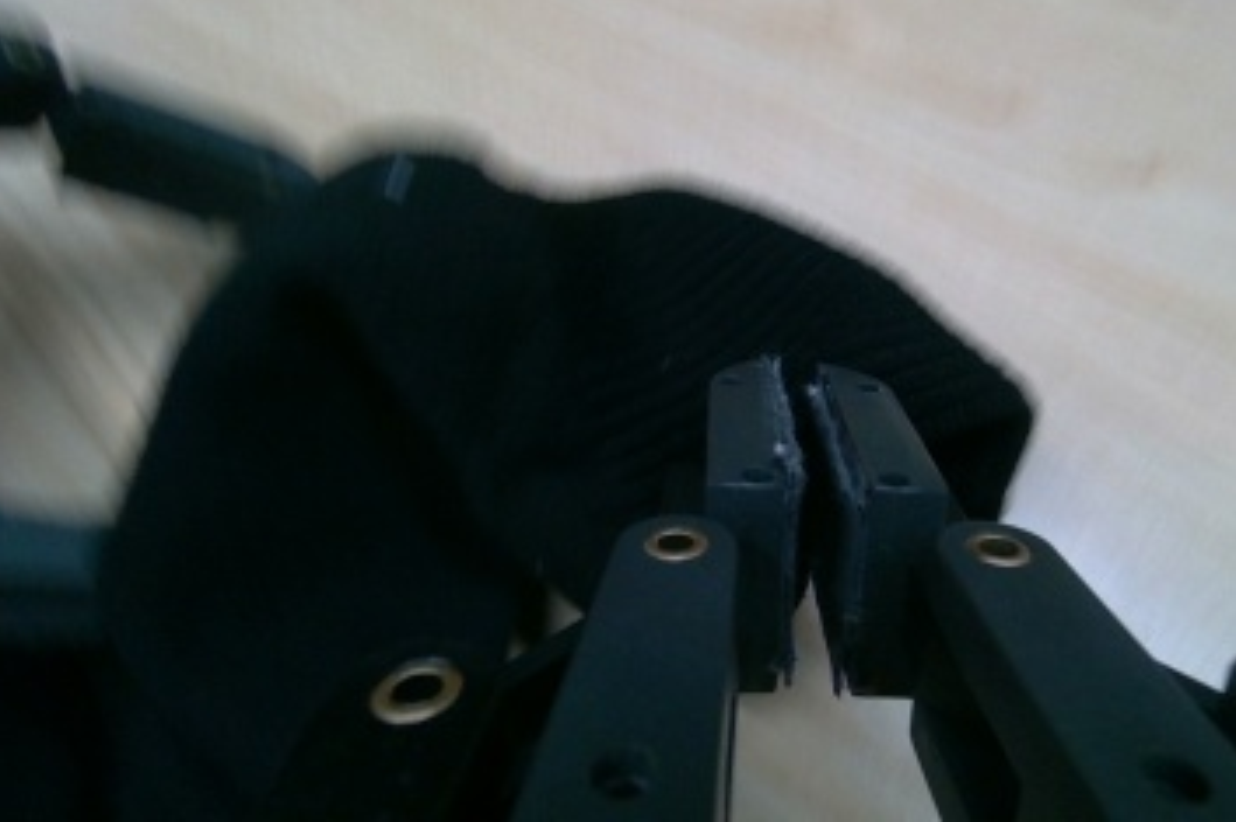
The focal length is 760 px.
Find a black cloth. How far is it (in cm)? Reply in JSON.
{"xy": [460, 341], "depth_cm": 10.0}
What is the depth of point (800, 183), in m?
0.162
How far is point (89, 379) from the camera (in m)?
0.145
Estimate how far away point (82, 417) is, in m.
0.140
